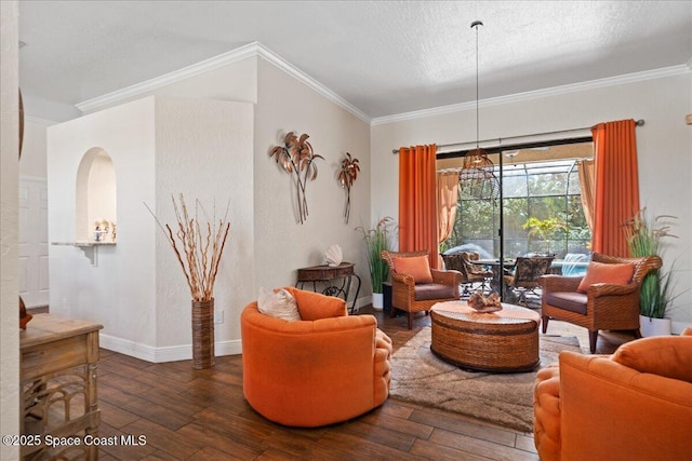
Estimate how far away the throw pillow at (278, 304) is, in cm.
230.1
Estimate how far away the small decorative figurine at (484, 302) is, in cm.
317.4
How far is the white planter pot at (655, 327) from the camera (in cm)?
368.4
